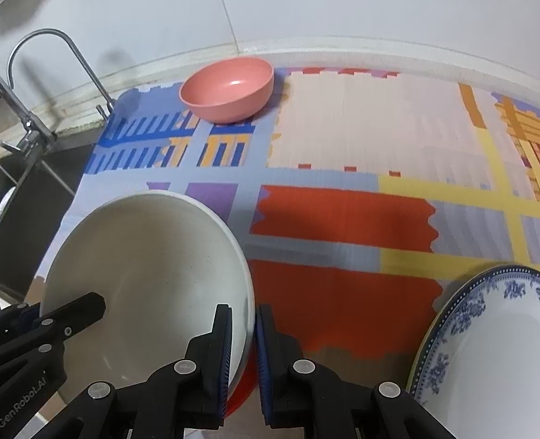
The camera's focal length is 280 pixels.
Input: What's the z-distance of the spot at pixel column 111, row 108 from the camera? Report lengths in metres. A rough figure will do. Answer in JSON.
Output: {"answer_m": 0.41}
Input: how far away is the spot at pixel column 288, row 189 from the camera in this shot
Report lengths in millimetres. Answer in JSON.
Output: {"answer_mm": 286}
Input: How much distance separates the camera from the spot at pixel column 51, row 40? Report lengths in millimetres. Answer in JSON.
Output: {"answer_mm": 351}
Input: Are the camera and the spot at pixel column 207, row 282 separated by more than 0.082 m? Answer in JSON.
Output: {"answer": true}
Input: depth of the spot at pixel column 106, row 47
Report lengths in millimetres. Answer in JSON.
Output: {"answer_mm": 388}
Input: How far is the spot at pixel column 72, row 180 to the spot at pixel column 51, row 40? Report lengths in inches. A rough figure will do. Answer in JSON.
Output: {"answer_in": 12}
